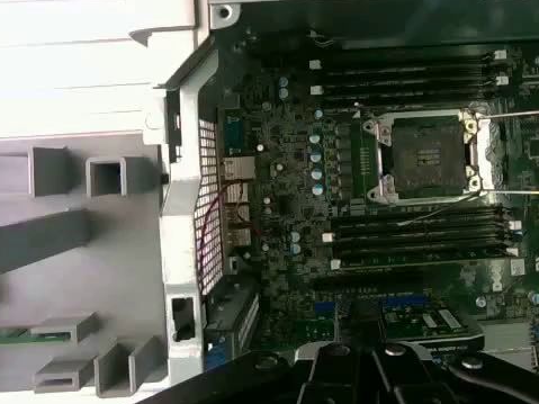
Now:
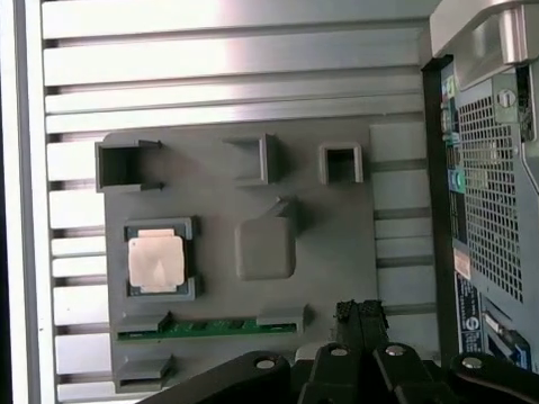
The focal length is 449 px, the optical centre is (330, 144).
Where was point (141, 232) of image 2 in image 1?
out of view
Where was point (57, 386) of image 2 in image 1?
out of view
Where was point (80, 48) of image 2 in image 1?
out of view
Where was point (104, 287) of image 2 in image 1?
out of view
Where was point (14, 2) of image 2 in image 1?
out of view
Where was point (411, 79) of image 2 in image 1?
hidden
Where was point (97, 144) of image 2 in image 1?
out of view
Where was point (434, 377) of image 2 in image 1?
on the gripper
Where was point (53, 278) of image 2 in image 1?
out of view
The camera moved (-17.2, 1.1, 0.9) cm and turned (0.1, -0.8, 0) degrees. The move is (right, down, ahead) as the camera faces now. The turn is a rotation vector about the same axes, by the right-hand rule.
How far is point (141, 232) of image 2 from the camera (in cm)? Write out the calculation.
Match in image 1: out of view, so can't triangulate
Estimated depth ≈ 34.8 cm
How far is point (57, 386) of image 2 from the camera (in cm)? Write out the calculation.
Match in image 1: out of view, so can't triangulate
Estimated depth ≈ 36.3 cm
